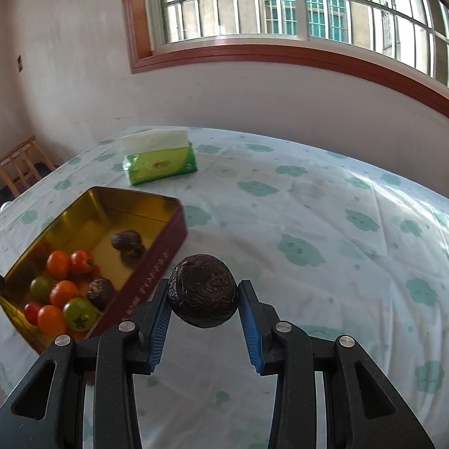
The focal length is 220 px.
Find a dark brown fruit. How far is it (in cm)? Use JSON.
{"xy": [129, 240], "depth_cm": 25.6}
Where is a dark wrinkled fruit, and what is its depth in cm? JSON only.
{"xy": [202, 286], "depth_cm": 10.4}
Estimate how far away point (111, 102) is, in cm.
101.1
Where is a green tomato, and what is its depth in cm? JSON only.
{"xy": [80, 314], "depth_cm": 17.9}
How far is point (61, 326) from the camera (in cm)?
17.3
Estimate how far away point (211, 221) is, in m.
0.306
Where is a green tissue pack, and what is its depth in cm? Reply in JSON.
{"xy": [154, 154], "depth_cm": 37.5}
